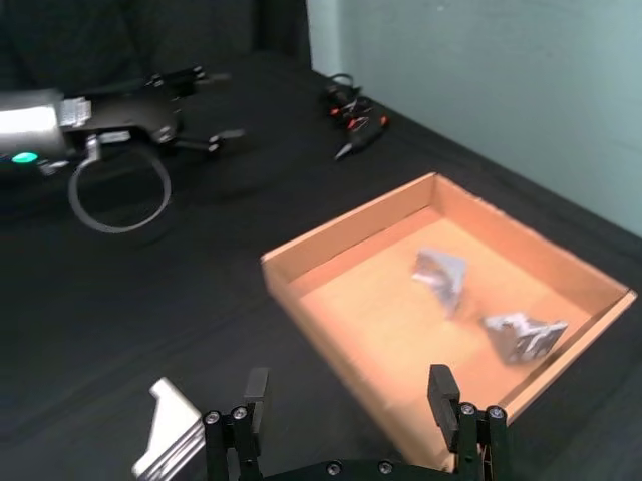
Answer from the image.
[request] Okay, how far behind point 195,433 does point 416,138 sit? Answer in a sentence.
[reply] Depth difference is 0.293 m.
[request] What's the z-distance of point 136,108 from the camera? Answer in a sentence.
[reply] Point 136,108 sits about 0.342 m away.
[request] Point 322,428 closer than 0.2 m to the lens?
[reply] No
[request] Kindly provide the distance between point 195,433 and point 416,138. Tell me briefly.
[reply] Roughly 0.440 m in a straight line.
